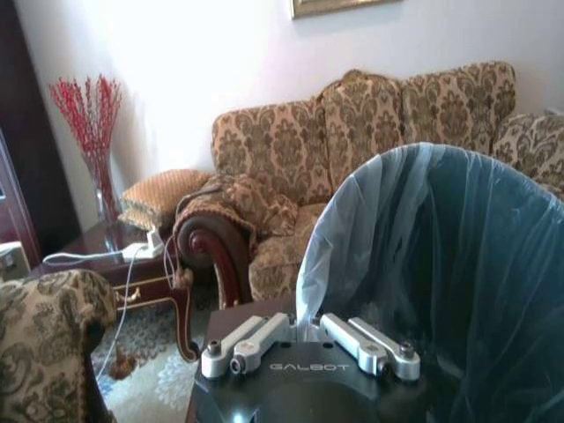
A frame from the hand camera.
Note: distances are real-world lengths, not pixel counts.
As the crow flies, the spot at pixel x=217, y=72 to the spot at pixel x=144, y=196 is 0.87m.
As the crow flies, the spot at pixel x=489, y=178 to the spot at pixel x=222, y=19 is 2.20m.
Between the spot at pixel x=489, y=178 and the spot at pixel x=217, y=72, the more distant from the lens is the spot at pixel x=217, y=72.
The distance from the spot at pixel x=67, y=165 to the spot at pixel x=253, y=66 is 1.55m.
The distance from the camera to the spot at pixel x=187, y=264 is 1.45m.
The spot at pixel x=253, y=66 lies at roughly 2.15m from the camera.
